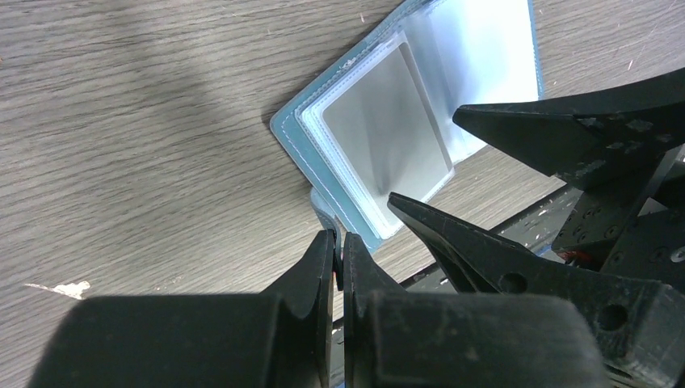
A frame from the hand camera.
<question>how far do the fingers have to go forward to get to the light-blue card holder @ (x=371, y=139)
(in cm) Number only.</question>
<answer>5</answer>
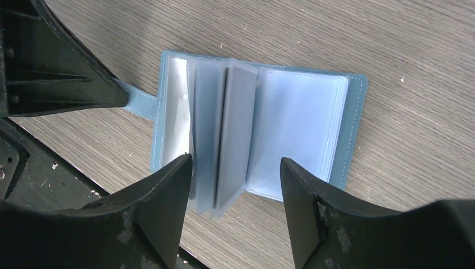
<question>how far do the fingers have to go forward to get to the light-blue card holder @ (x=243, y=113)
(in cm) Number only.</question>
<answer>3</answer>
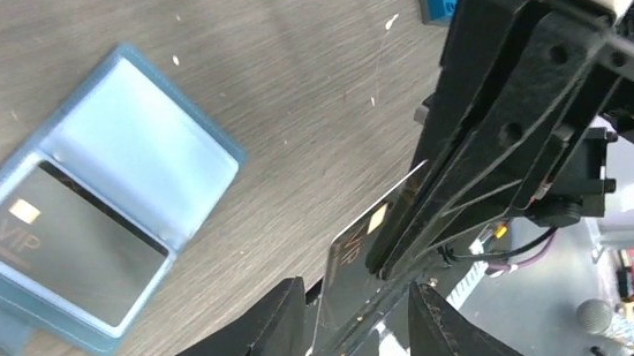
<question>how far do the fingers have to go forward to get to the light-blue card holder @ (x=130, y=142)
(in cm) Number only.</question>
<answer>14</answer>
